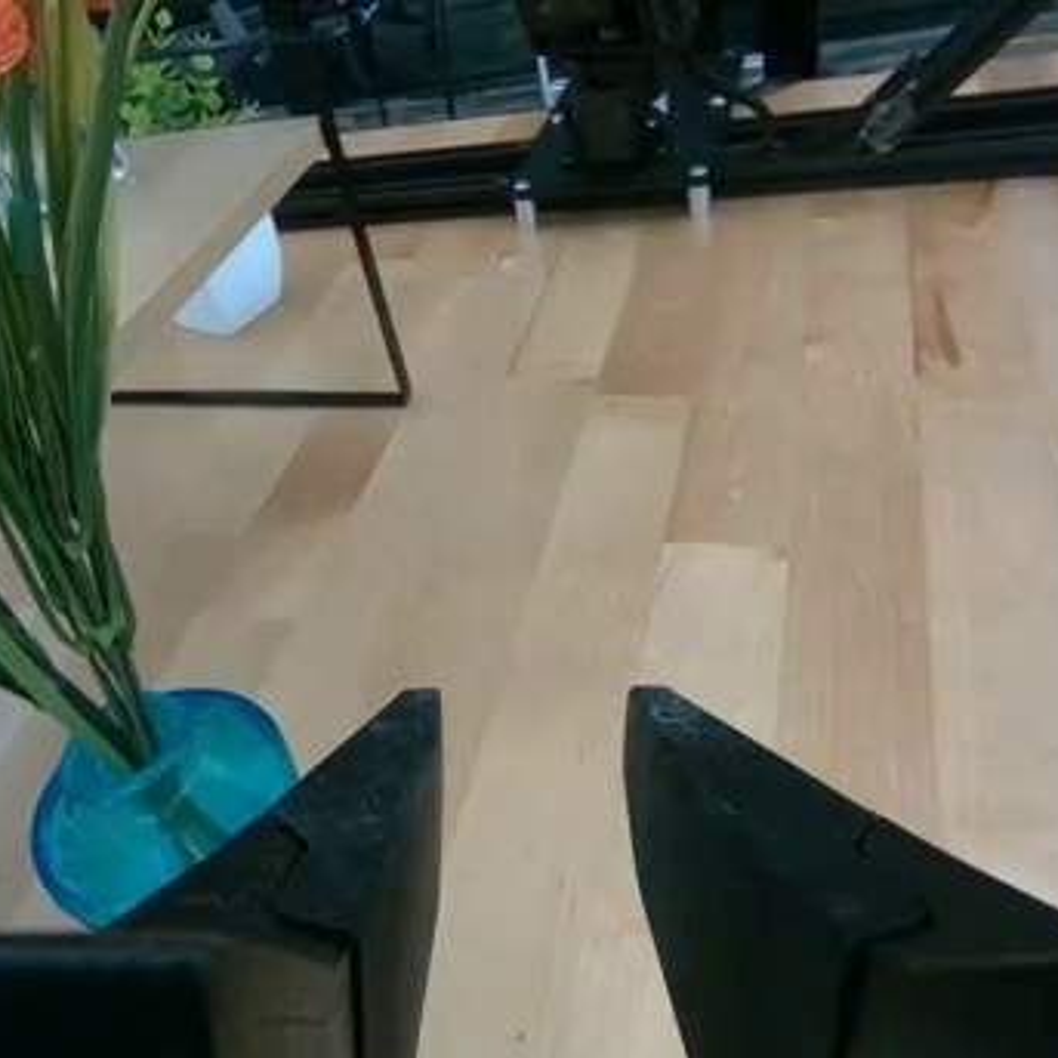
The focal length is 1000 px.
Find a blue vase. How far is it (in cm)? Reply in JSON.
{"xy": [146, 800], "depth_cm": 25.3}
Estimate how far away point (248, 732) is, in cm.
26.9
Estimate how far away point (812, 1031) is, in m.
0.063
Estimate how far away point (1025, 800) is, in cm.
29.1
